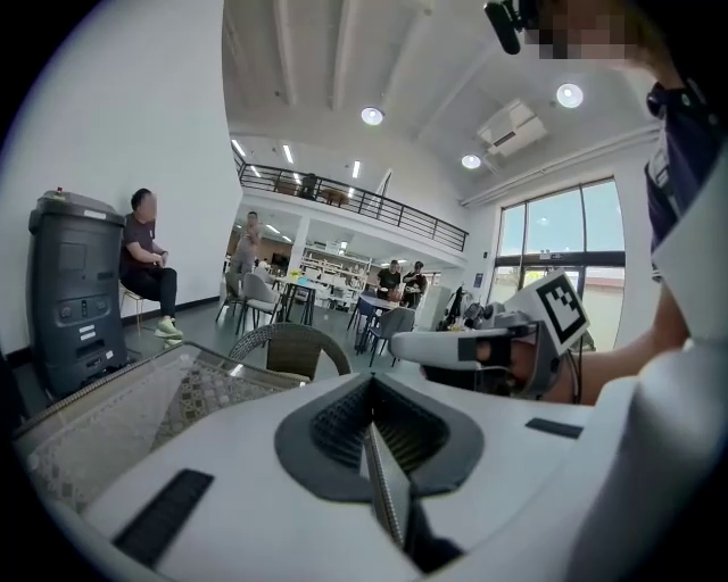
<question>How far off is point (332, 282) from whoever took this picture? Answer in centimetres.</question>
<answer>roughly 475.0 centimetres</answer>
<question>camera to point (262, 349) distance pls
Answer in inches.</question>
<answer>roughly 69.8 inches</answer>
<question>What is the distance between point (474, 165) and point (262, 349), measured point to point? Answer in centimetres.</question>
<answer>roughly 626.8 centimetres</answer>
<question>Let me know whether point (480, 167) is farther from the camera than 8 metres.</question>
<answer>no</answer>
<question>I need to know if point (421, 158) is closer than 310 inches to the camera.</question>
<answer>yes</answer>
